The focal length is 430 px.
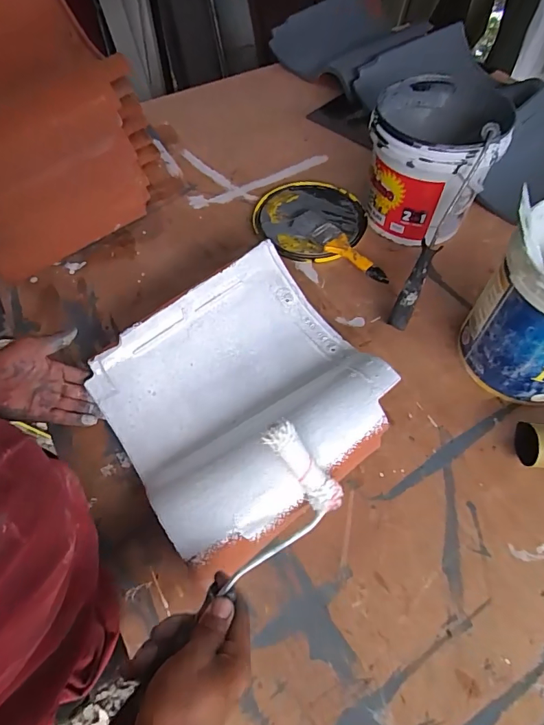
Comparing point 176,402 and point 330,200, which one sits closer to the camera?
point 176,402

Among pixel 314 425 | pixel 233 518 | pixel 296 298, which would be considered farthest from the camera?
pixel 296 298

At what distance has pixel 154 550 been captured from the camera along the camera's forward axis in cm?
48.8

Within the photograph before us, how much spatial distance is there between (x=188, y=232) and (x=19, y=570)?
1.903 ft

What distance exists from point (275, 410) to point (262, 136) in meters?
0.617

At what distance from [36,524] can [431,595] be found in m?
0.393

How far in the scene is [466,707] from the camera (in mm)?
405

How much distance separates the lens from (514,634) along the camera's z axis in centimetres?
43.6

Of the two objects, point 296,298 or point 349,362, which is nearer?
point 349,362

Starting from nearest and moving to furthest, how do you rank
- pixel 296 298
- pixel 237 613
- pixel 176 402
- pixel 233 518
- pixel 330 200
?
pixel 237 613
pixel 233 518
pixel 176 402
pixel 296 298
pixel 330 200

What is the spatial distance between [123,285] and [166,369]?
0.688 feet

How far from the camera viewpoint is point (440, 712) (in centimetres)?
40.3

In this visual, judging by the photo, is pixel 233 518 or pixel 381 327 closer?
pixel 233 518

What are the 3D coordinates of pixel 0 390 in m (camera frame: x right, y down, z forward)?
(-0.304, 0.031, 0.476)

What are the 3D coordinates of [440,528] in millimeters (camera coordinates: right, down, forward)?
(193, 190, 486)

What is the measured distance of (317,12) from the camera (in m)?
1.068

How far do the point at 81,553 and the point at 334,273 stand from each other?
1.710 ft

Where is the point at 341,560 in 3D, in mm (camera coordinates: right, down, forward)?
(78, 222, 476)

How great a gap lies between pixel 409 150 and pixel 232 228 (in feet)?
1.016

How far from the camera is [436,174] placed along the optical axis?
604 millimetres

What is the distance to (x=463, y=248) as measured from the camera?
0.752 meters

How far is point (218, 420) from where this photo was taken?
21.56 inches

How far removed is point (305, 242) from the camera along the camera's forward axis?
2.338 ft
